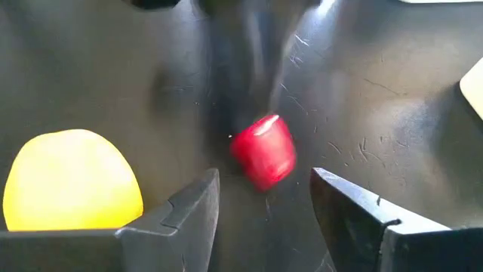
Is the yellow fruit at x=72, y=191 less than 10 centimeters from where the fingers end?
Yep.
